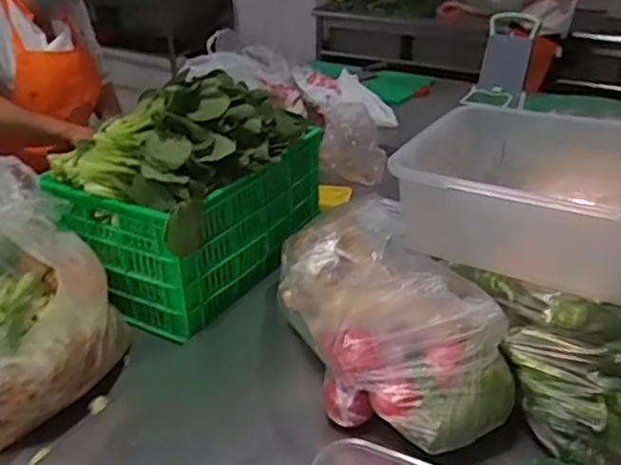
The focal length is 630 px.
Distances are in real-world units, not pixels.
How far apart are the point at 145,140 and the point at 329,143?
84.9 cm

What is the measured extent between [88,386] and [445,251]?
56.0cm

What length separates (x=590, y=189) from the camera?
933 mm

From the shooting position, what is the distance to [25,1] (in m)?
1.632

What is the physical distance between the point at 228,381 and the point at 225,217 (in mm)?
274

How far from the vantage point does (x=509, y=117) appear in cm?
95.7

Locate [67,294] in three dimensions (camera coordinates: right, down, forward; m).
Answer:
(-0.372, 0.095, 0.961)

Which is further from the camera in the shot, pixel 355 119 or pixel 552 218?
pixel 355 119

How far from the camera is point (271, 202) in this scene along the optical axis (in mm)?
1190

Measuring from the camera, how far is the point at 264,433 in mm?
904

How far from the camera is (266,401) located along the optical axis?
965 millimetres

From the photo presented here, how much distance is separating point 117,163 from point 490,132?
61.4cm

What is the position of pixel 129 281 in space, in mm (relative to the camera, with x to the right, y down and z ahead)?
(-315, 85, 1092)

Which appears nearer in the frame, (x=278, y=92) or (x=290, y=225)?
(x=290, y=225)

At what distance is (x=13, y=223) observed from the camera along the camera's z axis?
0.992m

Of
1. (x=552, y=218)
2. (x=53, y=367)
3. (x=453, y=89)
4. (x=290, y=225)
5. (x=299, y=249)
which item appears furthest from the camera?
(x=453, y=89)

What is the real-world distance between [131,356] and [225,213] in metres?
0.289

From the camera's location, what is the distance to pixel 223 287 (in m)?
1.127

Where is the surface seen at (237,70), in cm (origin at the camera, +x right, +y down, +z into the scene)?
(-25.5, -56.9, 220.2)

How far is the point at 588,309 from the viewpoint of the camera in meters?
0.768

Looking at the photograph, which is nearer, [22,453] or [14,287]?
[22,453]

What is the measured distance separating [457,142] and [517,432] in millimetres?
469

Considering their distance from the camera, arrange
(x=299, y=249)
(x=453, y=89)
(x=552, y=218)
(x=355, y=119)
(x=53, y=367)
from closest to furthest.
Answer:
(x=552, y=218), (x=53, y=367), (x=299, y=249), (x=355, y=119), (x=453, y=89)
